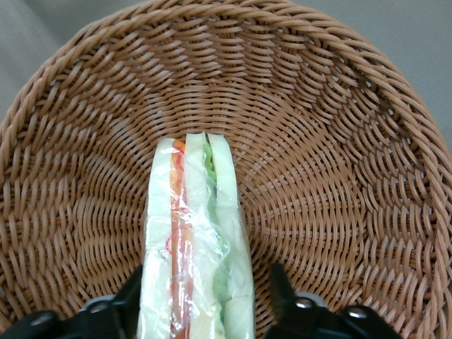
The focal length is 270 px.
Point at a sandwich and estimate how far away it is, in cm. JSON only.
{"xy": [198, 287], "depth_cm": 11.5}
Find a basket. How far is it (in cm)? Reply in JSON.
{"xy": [342, 160], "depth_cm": 19.9}
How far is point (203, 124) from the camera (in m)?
0.205
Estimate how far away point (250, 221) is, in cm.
20.3
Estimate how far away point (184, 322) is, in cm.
10.6
